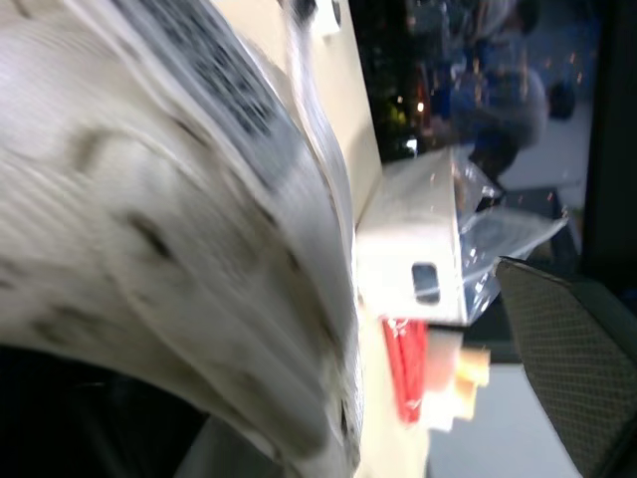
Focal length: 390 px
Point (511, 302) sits 0.10 metres from the camera.
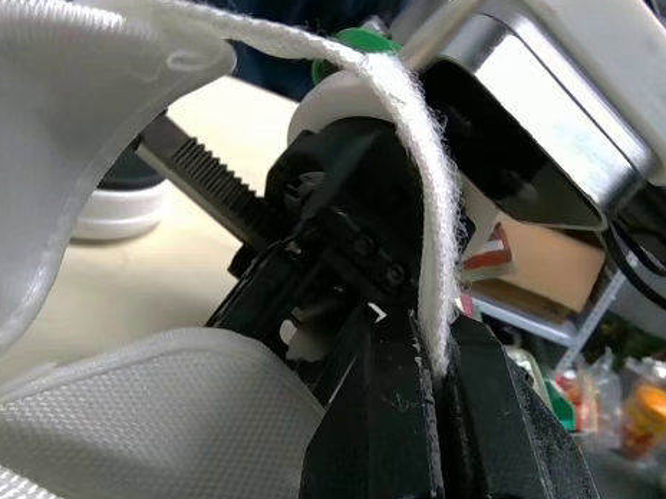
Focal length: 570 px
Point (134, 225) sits 0.26 metres from the camera.
